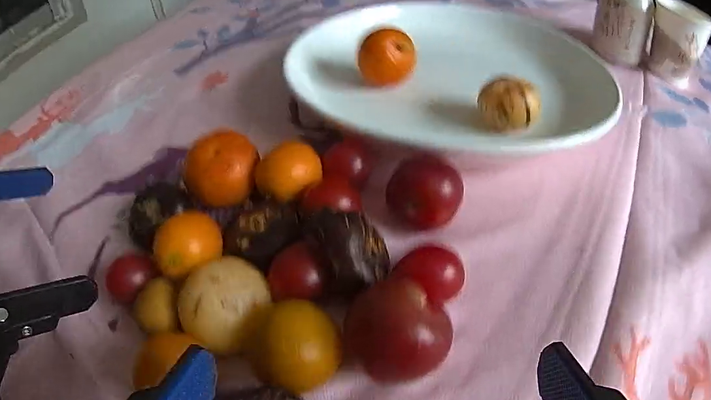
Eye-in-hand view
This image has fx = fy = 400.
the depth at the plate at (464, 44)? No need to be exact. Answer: Looks like 14 in.
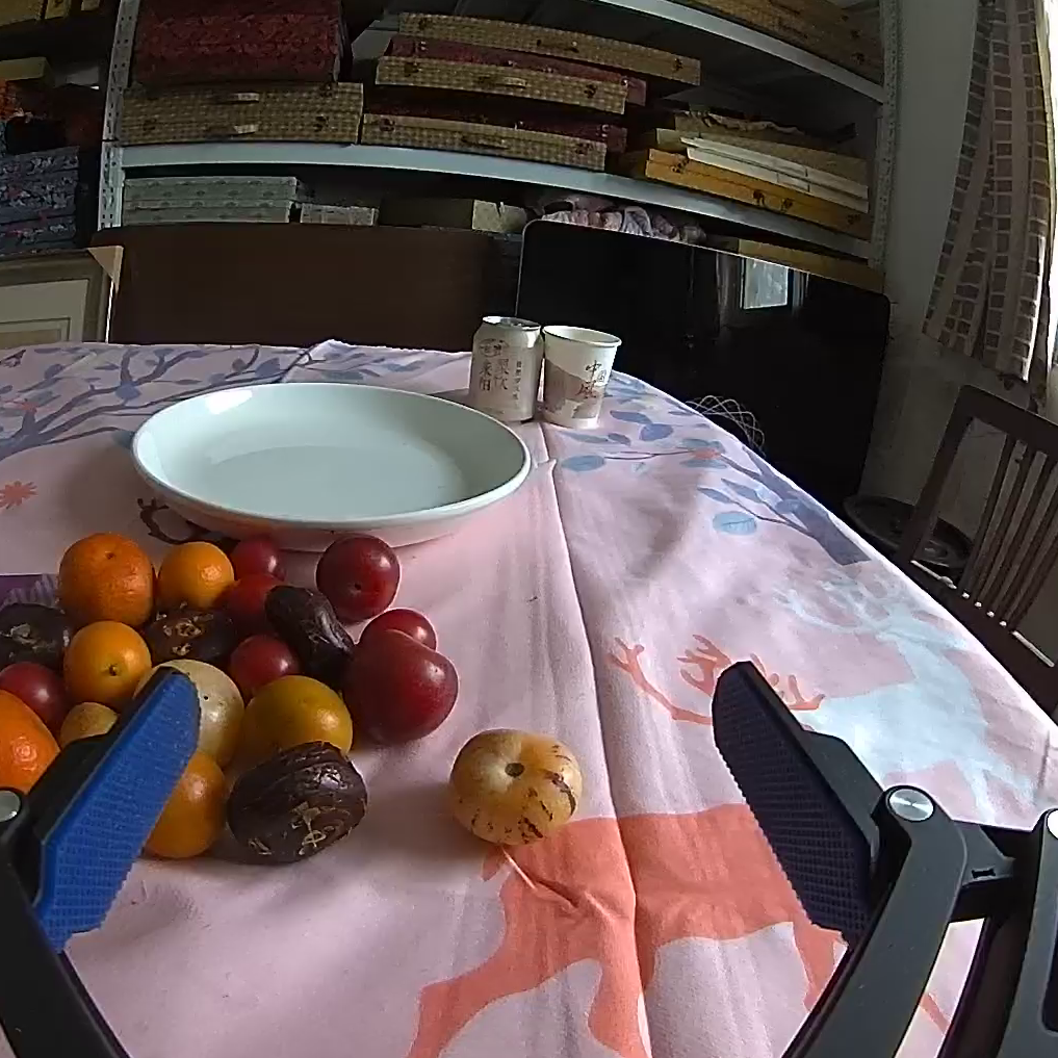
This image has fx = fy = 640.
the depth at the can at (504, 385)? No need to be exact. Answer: Looks like 22 in.
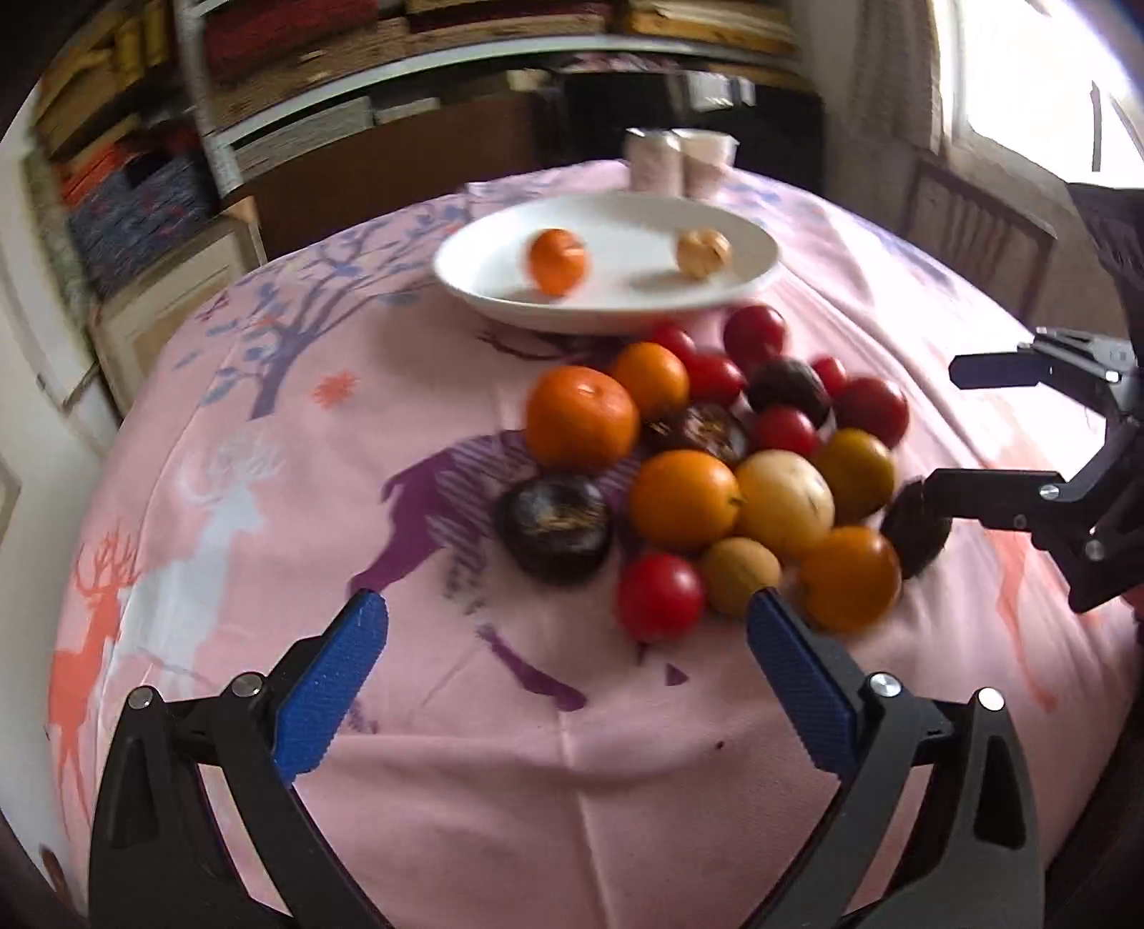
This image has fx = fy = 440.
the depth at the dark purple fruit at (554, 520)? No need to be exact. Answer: Looks like 6 in.
